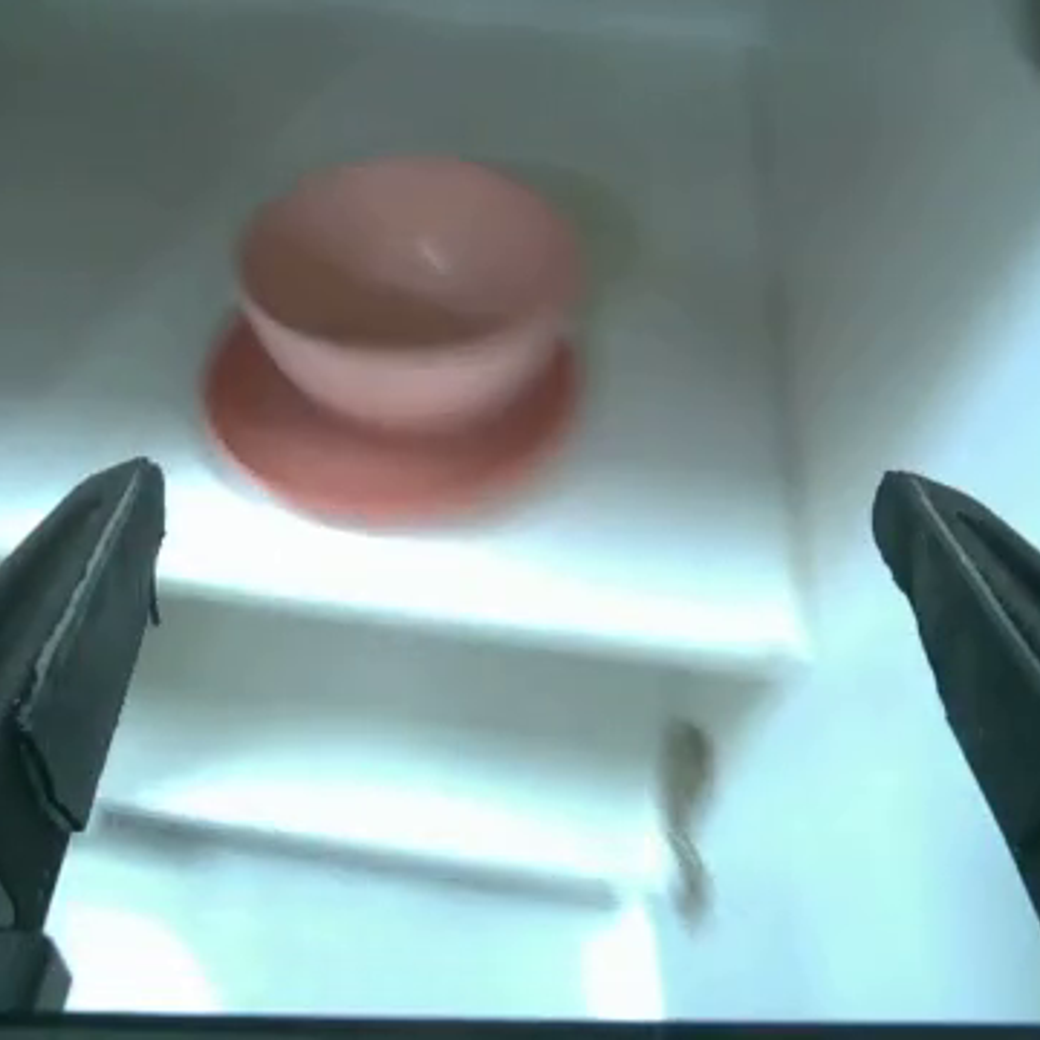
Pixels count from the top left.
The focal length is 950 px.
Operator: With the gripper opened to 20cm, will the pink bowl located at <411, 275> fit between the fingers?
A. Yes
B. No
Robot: A
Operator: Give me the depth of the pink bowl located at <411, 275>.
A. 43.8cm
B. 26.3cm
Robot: A
